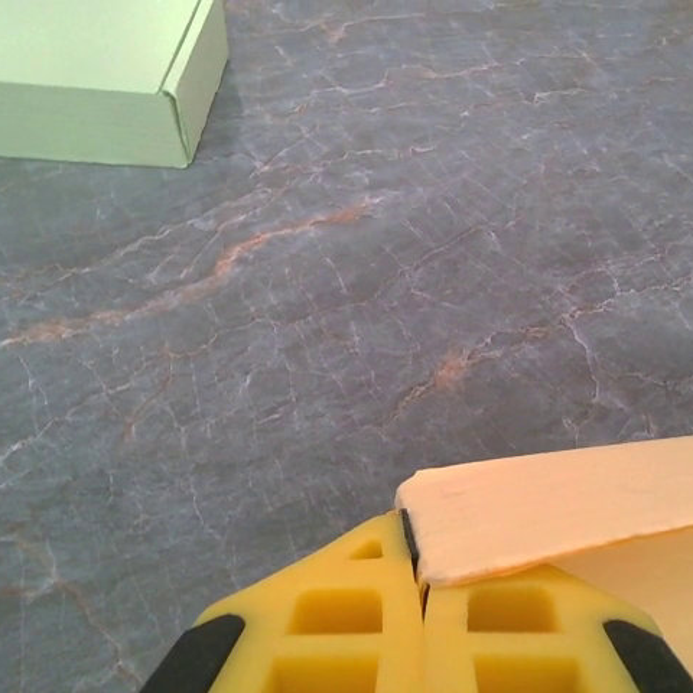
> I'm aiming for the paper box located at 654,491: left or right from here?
right
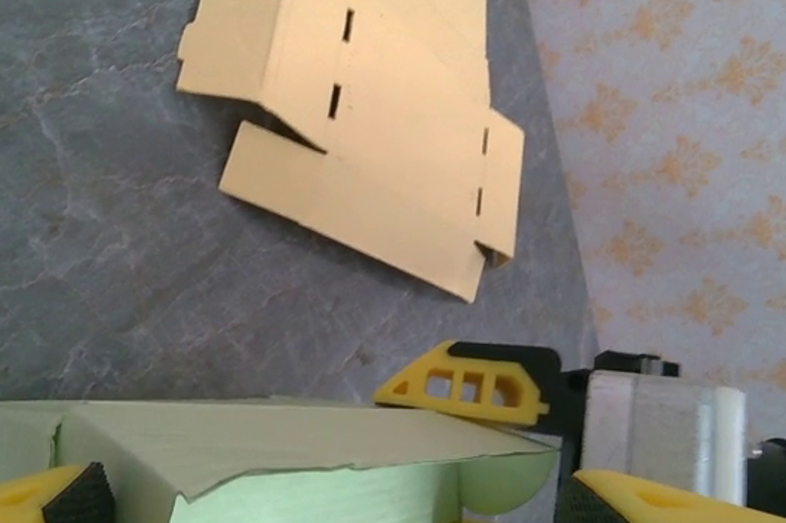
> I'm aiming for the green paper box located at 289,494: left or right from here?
left
